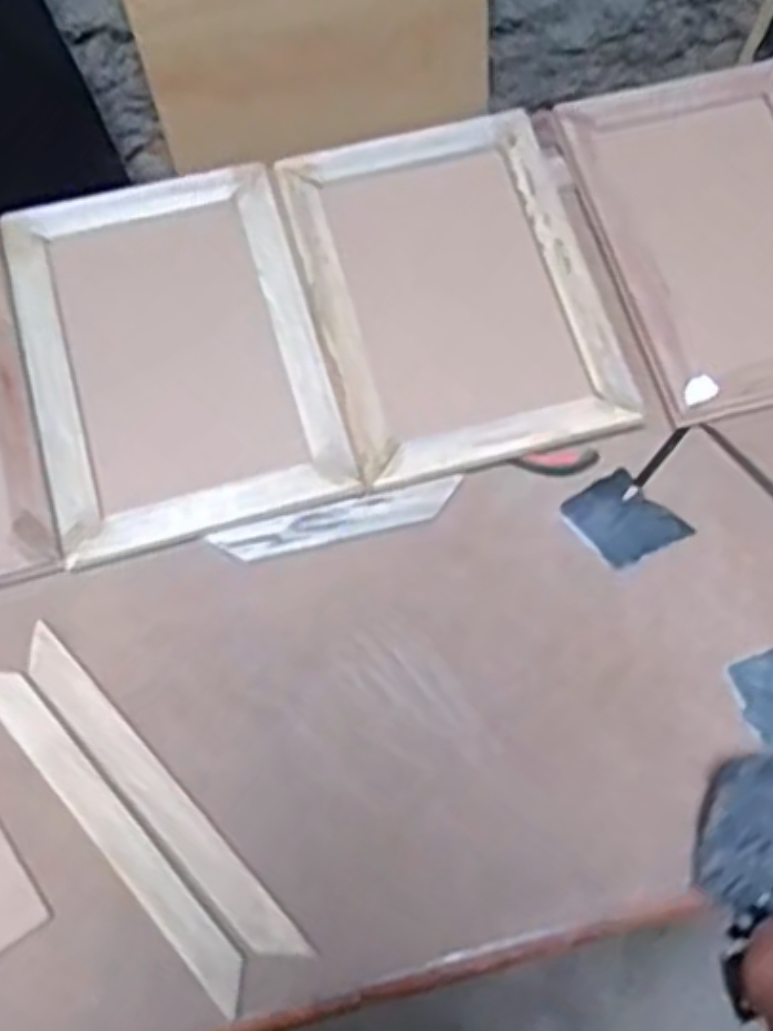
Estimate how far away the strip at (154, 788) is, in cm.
72.6
